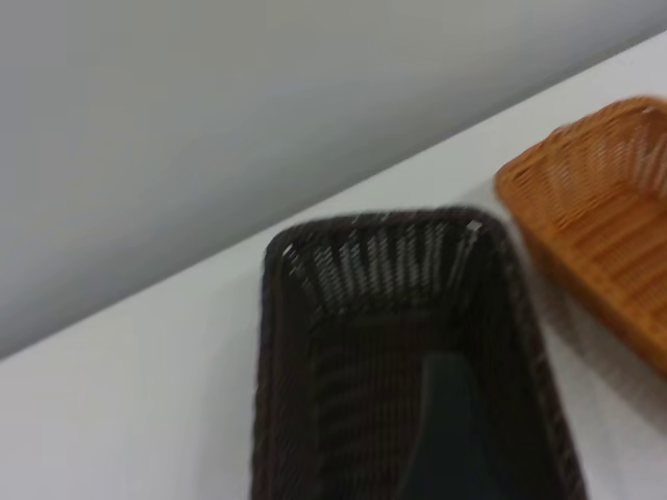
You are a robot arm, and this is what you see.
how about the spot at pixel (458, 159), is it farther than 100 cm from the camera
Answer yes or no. no
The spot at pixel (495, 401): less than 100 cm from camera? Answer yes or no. yes
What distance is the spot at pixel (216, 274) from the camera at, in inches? about 26.3 in
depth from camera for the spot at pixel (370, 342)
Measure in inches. about 22.6 in
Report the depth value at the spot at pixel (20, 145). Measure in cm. about 54.9 cm
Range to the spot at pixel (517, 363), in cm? about 46.4 cm
